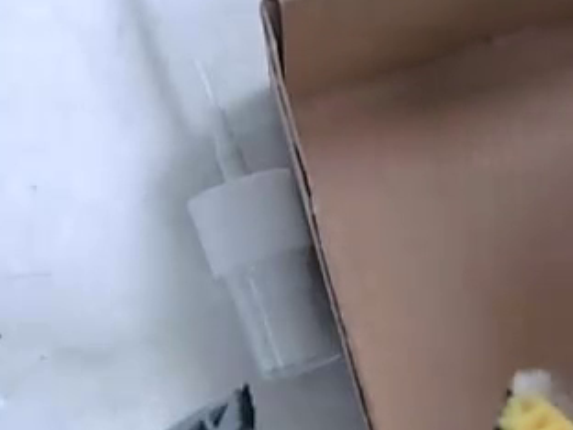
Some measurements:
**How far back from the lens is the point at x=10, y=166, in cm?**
Approximately 19.3 centimeters.

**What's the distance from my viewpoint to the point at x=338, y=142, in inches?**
Approximately 7.5 inches.

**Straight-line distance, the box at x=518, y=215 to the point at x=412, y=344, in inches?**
Approximately 1.5 inches.

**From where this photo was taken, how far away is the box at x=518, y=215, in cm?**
Approximately 19.1 centimeters.

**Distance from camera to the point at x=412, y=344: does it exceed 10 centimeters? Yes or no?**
Yes.

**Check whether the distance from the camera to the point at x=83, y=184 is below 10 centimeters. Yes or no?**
No.

